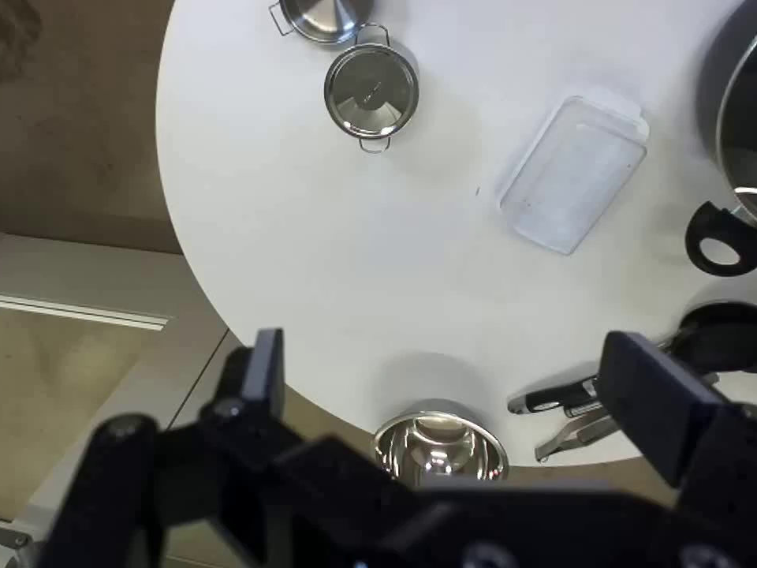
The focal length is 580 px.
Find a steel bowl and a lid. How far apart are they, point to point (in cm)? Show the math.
Steel bowl: pixel (434, 442), depth ≈ 86.9 cm
Lid: pixel (371, 85), depth ≈ 59.3 cm
Gap across the image ≈ 45.6 cm
Depth gap = 86.9 - 59.3 = 27.6 cm
Straight-line distance = √(gap across the image² + depth gap²) = √(45.6² + 27.6²) = 53.3 cm
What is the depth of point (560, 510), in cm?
9.2
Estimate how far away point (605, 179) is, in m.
0.632
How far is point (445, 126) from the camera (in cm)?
66.5
